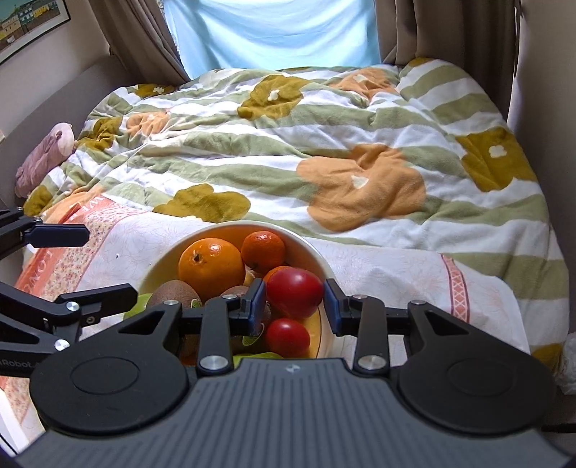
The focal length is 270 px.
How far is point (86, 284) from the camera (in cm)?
28.6
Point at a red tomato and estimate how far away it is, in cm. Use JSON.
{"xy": [295, 291], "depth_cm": 13.6}
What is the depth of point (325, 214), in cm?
50.9
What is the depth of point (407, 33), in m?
0.712
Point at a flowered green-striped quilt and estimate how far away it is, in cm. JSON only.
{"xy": [378, 155], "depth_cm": 58.6}
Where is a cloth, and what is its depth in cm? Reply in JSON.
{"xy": [270, 35], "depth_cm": 112.5}
